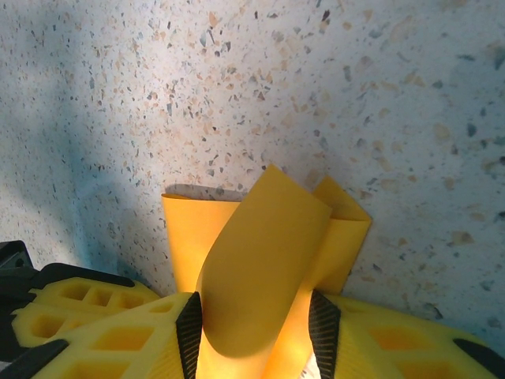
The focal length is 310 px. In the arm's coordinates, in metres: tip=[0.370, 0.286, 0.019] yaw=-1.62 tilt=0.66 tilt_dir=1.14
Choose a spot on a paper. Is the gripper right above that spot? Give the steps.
Paper: pixel (264, 261)
Going straight down, the gripper lands at: (258, 307)
Offset right in the picture ~ 0.004 m
Offset up in the picture ~ 0.016 m
Picture right, in the arm's axes = (cos(yaw), sin(yaw)) = (cos(-1.62), sin(-1.62)) = (-0.049, -0.999)
Picture up, in the arm's axes = (-sin(yaw), cos(yaw)) = (0.999, -0.049)
Move = offset right * picture right + offset up * picture up = 0.004 * (-0.049, -0.999) + 0.016 * (0.999, -0.049) = (0.016, -0.005) m
New position = tip + move = (0.370, 0.286) + (0.016, -0.005) = (0.386, 0.281) m
Distance to move = sqrt(0.016**2 + (-0.005)**2) = 0.017 m
Lined up (within 0.02 m)? 0.017 < 0.02, so yes
